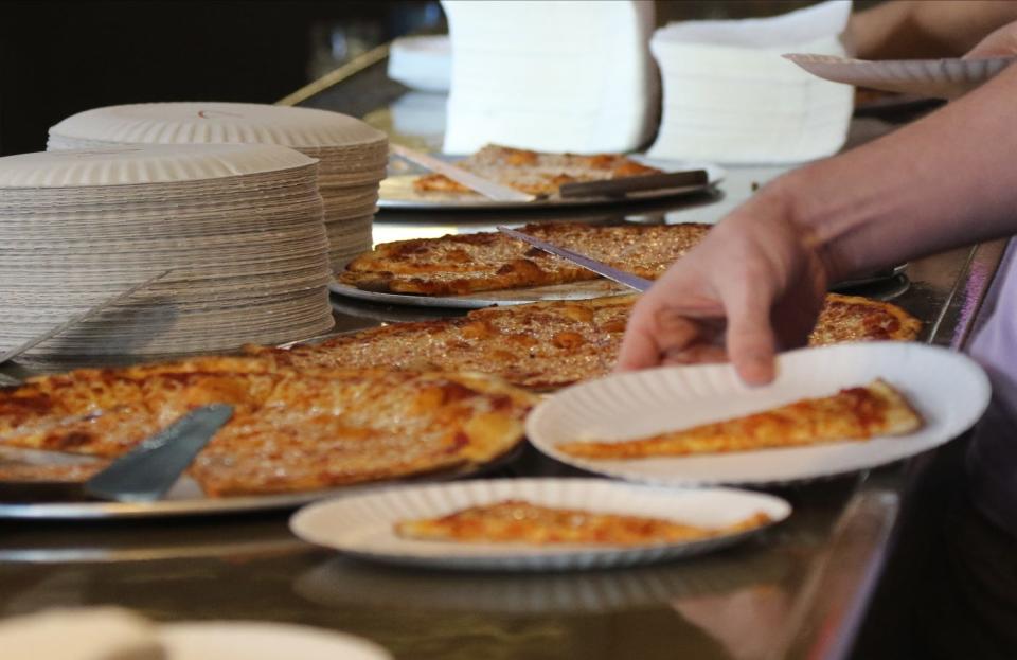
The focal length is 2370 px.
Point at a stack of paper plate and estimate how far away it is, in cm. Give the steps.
Position in the image: (257, 125)
Endpoints: (60, 122), (378, 179)
Span in the image = √((378 − 60)² + (179 − 122)²) = 323 px
Actual span ≈ 24.0 cm
Depth = focal length × actual span / span in the image = 2370 × 24.0 / 323 = 176.1 cm
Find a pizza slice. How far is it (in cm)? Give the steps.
Position in the image: (560, 525)
Endpoints: (395, 525), (767, 522)
Span in the image = √((767 − 395)² + (525 − 522)²) = 372 px
Actual span ≈ 16.6 cm
Depth = focal length × actual span / span in the image = 2370 × 16.6 / 372 = 105.8 cm
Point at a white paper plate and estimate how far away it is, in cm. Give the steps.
Position in the image: (599, 496)
Endpoints: (289, 525), (789, 513)
Span in the image = √((789 − 289)² + (525 − 513)²) = 500 px
Actual span ≈ 22.7 cm
Depth = focal length × actual span / span in the image = 2370 × 22.7 / 500 = 107.6 cm
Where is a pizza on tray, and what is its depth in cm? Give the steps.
Position in the image: (543, 341)
Endpoints: (252, 352), (914, 320)
Span in the image = √((914 − 252)² + (352 − 320)²) = 663 px
Actual span ≈ 41.6 cm
Depth = focal length × actual span / span in the image = 2370 × 41.6 / 663 = 148.7 cm
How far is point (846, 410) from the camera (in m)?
1.175
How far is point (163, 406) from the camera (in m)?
1.274
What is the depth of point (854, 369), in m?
1.236
